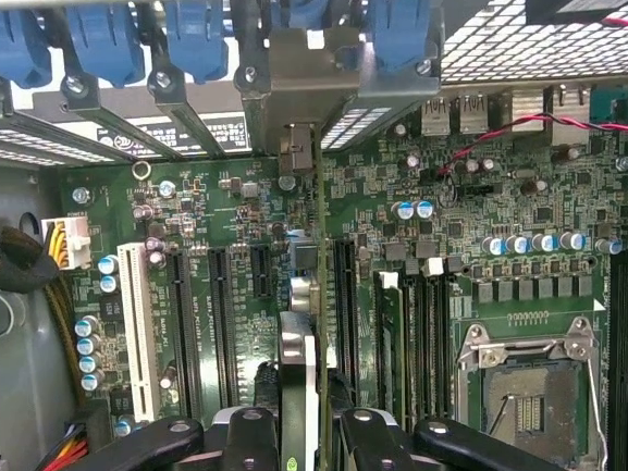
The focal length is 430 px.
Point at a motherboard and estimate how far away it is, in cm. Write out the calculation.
Location: (459, 281)
Edges: (92, 263), (608, 307)
Span in the image = sqrt((608 - 92)^2 + (307 - 263)^2) = 518 px
Physical span: about 26.6 cm
Depth = focal length * physical span / span in the image = 430 * 26.6 / 518 = 22.1 cm
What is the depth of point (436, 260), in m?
0.20
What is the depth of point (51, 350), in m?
0.20
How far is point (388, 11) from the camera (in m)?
0.09
